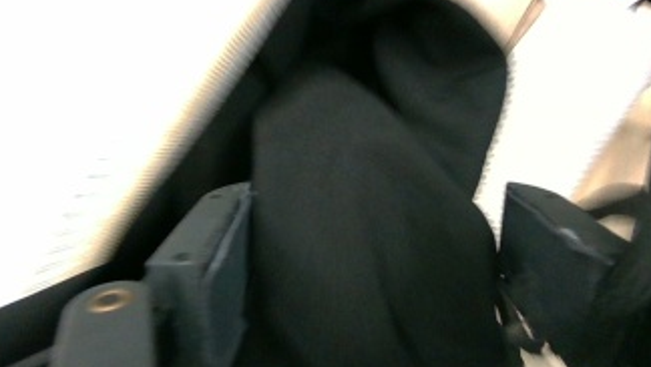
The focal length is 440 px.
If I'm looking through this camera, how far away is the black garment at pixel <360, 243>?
0.099 meters.

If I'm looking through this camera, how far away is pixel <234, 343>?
0.080 meters.

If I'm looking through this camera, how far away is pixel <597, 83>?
0.241 meters.

